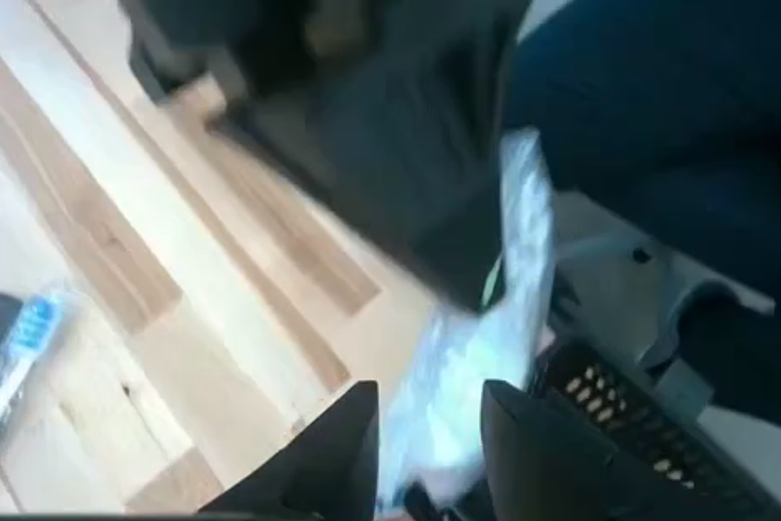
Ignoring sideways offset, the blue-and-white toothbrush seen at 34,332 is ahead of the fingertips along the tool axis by 17.6 centimeters.
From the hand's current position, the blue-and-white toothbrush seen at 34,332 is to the left.
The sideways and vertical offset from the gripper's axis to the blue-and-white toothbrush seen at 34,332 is 20.7 centimeters to the left and 6.1 centimeters down.
